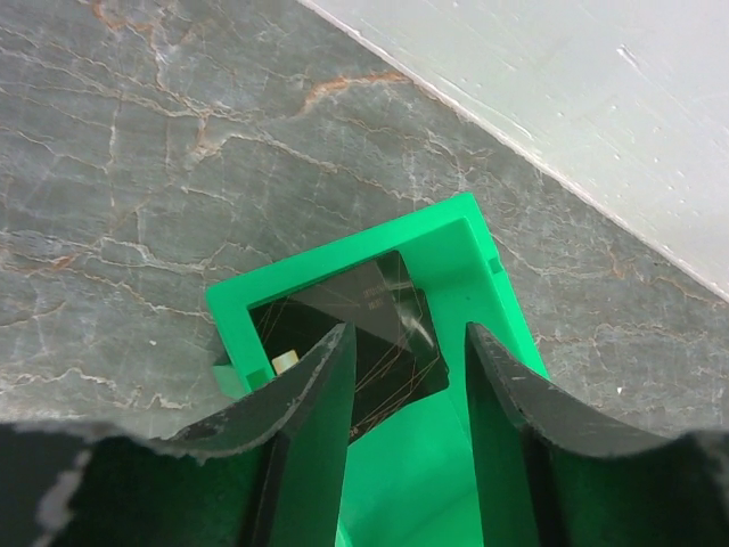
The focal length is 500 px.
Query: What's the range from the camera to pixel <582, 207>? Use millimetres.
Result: The camera is 350 mm from pixel <582, 207>.
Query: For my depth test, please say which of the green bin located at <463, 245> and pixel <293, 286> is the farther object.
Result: The green bin located at <463, 245> lies farther out.
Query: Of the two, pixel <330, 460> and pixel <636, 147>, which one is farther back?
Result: Pixel <636, 147> is farther.
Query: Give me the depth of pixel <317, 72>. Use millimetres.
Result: The depth is 282 mm.
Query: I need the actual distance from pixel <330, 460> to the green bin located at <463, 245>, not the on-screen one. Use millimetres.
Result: Roughly 134 mm in a straight line.
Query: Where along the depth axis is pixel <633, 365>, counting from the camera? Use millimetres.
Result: Roughly 348 mm from the viewpoint.
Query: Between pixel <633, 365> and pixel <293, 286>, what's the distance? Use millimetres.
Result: Just about 290 mm.
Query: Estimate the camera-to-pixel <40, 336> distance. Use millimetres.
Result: 213 mm.
